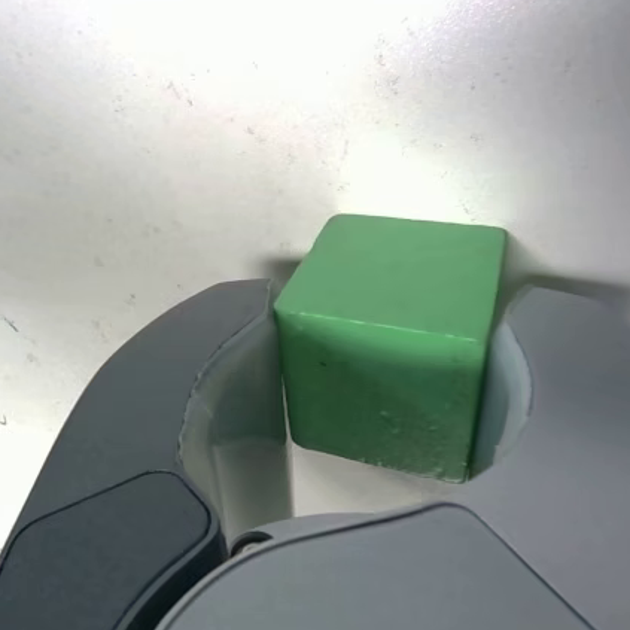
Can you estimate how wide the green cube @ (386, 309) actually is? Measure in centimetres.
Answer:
3.7 centimetres
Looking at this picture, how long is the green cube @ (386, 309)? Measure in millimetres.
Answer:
53 millimetres
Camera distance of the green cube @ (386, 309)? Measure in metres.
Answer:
0.104 metres
